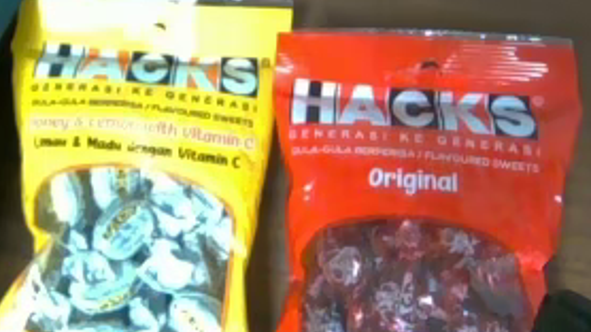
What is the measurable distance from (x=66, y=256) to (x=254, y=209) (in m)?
0.071

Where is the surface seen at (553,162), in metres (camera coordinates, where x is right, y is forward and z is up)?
(0.090, 0.263, 0.002)

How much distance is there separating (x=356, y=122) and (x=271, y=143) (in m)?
0.033

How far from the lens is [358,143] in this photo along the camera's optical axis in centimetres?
26.0

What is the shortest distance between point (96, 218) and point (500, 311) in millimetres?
143

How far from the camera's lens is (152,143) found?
0.256 meters

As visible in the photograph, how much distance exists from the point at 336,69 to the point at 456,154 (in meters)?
0.053

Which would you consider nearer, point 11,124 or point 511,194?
point 511,194

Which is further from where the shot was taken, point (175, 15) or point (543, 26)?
point (543, 26)

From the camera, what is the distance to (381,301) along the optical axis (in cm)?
25.0

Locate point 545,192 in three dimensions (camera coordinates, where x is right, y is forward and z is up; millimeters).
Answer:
(86, 260, -8)

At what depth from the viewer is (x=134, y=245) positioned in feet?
0.827

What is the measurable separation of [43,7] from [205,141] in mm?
90

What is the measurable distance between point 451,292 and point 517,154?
5.5 centimetres

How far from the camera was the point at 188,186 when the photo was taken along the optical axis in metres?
0.255

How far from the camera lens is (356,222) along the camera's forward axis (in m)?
0.254

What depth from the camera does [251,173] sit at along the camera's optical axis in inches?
10.29

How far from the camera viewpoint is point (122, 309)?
0.820 feet

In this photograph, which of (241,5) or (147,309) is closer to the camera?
(147,309)

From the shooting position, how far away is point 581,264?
28.0 centimetres

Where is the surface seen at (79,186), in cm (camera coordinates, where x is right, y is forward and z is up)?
(-8.1, 25.1, -0.8)
